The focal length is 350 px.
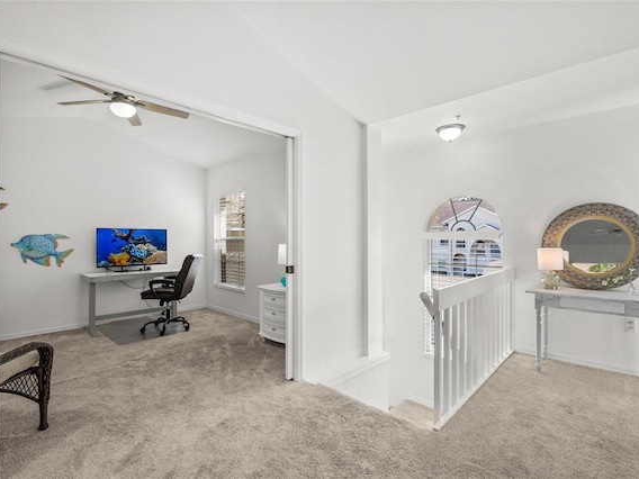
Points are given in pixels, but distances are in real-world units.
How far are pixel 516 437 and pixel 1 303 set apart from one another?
547cm

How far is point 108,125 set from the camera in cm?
498

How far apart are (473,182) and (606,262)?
153 cm

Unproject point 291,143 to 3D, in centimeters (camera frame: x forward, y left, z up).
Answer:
(287, 23, 79)

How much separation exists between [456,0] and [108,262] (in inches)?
202

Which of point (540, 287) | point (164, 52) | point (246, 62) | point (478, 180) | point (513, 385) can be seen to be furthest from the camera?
point (478, 180)

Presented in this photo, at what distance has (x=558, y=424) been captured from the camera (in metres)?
2.31

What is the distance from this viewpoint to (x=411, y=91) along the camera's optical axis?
279 cm

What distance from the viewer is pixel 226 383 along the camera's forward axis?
2.78 metres

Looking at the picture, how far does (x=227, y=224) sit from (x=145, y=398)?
3581mm

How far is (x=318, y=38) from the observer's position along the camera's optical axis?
2435 mm

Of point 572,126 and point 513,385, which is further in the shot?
point 572,126

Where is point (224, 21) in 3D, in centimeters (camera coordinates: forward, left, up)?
(234, 64, 147)

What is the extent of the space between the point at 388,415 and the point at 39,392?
214 cm

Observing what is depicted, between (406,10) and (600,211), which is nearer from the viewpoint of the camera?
(406,10)

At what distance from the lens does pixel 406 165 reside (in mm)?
4746

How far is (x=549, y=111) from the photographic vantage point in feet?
11.0

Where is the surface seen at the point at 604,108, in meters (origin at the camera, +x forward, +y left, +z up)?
(3.27, -2.67, 1.23)

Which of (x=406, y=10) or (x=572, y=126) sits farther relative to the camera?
(x=572, y=126)

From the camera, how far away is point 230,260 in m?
5.75

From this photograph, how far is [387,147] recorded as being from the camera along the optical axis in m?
4.60

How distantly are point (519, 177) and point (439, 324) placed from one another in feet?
8.06

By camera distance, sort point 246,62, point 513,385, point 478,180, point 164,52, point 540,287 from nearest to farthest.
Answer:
point 164,52 → point 246,62 → point 513,385 → point 540,287 → point 478,180
